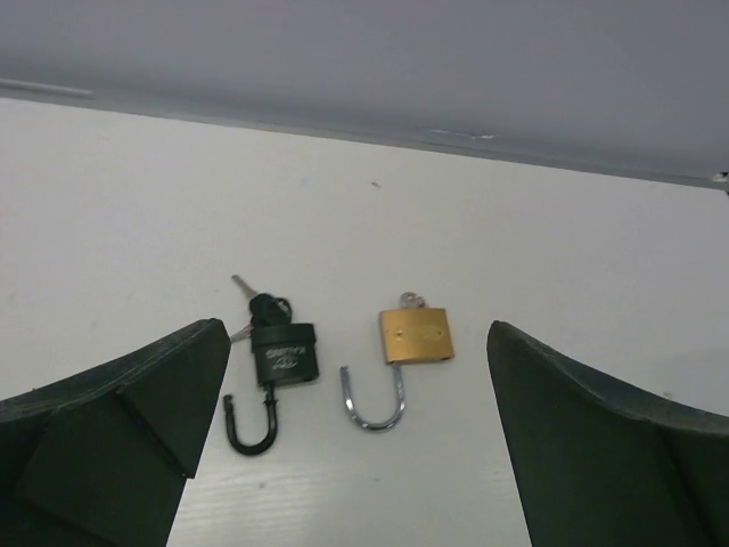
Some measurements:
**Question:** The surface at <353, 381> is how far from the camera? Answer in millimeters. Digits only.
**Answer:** 404

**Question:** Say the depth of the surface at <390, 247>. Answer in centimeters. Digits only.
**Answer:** 49.3

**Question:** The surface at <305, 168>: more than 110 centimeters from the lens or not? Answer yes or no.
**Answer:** no

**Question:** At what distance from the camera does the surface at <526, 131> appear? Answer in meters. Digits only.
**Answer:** 0.634

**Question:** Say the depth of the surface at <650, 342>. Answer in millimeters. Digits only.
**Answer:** 503

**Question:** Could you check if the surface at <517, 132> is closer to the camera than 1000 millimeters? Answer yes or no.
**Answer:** yes

